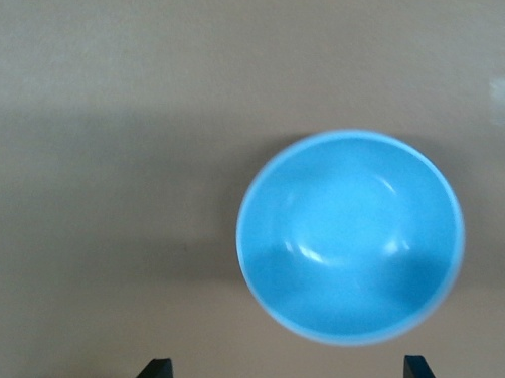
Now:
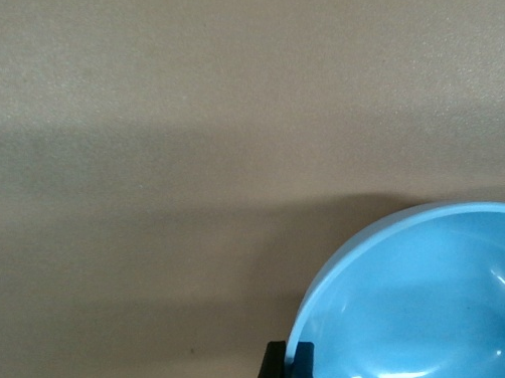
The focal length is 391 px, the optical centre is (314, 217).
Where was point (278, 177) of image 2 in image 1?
[248, 128]
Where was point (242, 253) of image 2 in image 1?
[223, 180]
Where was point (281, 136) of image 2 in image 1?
[250, 100]
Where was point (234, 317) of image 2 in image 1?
[216, 225]
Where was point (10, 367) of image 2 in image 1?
[67, 250]
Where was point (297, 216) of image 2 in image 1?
[260, 156]
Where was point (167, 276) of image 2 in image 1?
[172, 193]
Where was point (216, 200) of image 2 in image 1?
[206, 142]
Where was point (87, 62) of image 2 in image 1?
[125, 45]
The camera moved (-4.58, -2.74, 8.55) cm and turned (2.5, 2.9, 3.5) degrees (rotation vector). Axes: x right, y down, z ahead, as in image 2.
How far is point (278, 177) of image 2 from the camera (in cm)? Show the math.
Same point in image 1: (248, 128)
Lens distortion: small
Without the rotation = (248, 128) rotated by (-2.5, -2.9, -3.5) degrees = (223, 150)
Shift in x = 223 - 278 = -55 px
Pixels from centre = 223 - 314 = -91 px
Depth = (focal length * move right - pixels from centre * move ahead) / shift = (391 * (-4.58) - (-91) * 8.55) / (-55) = (-1790.78 - (-778.05)) / (-55) = -1012.73 / (-55) = 18.4 cm
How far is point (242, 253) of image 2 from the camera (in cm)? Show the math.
Same point in image 1: (223, 180)
Lens distortion: small
Without the rotation = (223, 180) rotated by (-2.5, -2.9, -3.5) degrees = (201, 203)
Shift in y = 203 - 253 = -50 px
Pixels from centre = 203 - 217 = -14 px
Depth = (focal length * move down - pixels from centre * move ahead) / shift = (391 * (-2.74) - (-14) * 8.55) / (-50) = (-1071.34 - (-119.7)) / (-50) = -951.64 / (-50) = 19.0 cm
